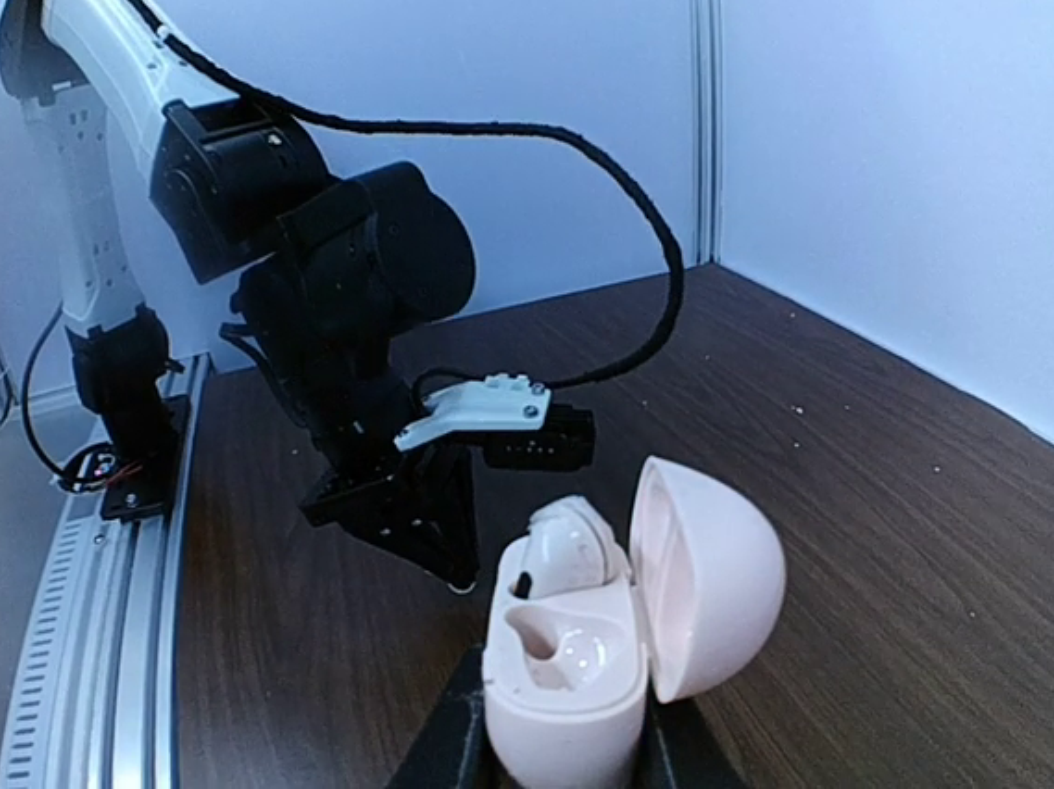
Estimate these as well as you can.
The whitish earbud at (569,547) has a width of 0.5 inches.
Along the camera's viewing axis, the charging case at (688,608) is 2.6 inches out.
